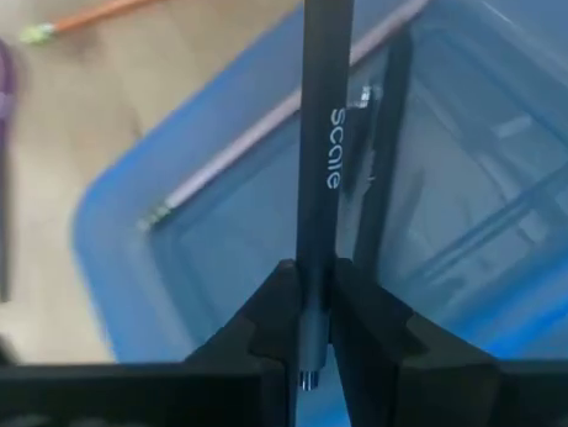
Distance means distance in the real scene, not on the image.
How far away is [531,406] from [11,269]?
28.5 centimetres

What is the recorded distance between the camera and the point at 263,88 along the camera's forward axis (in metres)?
0.20

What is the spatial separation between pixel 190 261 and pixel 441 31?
0.528 ft

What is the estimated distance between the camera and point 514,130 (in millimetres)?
162

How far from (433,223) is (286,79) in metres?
0.10

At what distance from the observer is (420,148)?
17.4 centimetres

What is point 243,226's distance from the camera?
194mm

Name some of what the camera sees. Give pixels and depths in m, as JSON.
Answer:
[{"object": "dark grey pen", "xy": [323, 138], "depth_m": 0.090}, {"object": "pale pencil", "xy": [284, 109], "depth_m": 0.196}]

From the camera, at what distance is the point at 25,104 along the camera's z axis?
0.28 m

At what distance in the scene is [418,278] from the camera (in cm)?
16.0

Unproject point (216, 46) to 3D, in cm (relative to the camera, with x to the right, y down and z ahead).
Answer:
(-3.9, -9.6, 23.0)

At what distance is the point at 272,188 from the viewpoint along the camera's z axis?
0.634 feet

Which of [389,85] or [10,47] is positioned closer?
[389,85]

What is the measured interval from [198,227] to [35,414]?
0.557ft

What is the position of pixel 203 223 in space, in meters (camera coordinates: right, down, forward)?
(-0.040, 0.005, 0.202)

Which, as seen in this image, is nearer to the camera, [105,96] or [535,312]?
[535,312]

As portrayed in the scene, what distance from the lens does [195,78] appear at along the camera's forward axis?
229 millimetres

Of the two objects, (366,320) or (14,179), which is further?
(14,179)
